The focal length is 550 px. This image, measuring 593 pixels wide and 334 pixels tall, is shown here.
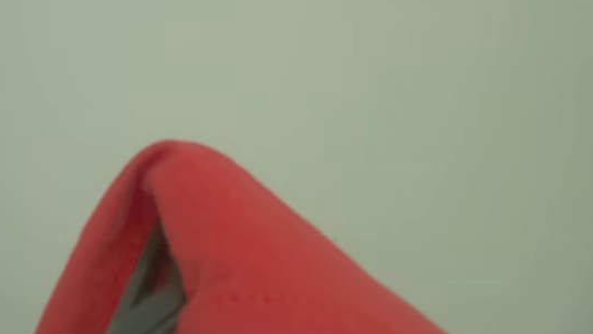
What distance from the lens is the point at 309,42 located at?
0.587 m

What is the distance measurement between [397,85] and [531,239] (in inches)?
9.85

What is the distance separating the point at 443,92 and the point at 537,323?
32.3 centimetres

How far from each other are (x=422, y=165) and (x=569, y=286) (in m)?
0.243

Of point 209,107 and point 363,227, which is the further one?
point 363,227

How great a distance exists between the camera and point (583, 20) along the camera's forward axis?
0.614m

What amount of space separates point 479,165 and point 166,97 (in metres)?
0.348

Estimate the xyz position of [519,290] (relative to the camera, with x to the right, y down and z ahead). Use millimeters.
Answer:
(262, 151, 718)

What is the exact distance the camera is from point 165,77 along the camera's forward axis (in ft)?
1.840

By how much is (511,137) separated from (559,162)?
63 mm

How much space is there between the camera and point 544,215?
0.696 metres

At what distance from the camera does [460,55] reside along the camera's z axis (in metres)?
0.620

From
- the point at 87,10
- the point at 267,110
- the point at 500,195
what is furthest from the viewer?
the point at 500,195

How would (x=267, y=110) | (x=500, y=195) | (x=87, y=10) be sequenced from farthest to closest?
(x=500, y=195), (x=267, y=110), (x=87, y=10)

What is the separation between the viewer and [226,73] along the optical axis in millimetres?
575

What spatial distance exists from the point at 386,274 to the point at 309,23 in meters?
0.296

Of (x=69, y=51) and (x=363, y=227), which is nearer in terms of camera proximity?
(x=69, y=51)

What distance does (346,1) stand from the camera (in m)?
0.582

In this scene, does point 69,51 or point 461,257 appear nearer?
point 69,51

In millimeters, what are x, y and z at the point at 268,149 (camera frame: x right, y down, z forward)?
(-31, -19, 605)

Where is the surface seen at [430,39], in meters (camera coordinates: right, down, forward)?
(0.127, -0.123, 0.609)

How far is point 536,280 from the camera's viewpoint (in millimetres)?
718

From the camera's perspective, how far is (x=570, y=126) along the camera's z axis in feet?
2.169
